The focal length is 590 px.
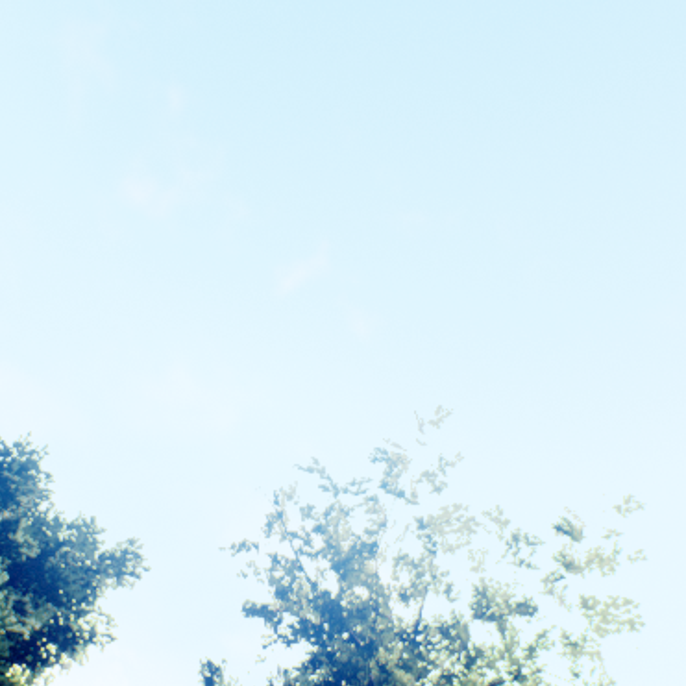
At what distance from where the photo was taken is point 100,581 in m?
45.1

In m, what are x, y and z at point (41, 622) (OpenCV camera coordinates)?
(-21.19, 19.68, 37.41)

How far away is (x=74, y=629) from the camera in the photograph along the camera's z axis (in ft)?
132

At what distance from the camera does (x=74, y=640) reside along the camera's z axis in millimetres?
39881

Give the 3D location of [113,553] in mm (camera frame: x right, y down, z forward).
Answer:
(-18468, 17040, 44002)

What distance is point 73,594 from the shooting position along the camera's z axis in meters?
43.7

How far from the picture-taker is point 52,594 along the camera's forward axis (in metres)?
42.3

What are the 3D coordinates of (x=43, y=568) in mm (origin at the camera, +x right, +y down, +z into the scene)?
(-24191, 18278, 43424)

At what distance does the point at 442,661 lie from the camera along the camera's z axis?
24.7 metres

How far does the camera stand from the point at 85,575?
156 ft

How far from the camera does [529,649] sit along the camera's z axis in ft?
70.6

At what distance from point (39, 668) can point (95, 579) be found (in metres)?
7.77

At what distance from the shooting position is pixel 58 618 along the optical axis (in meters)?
40.1
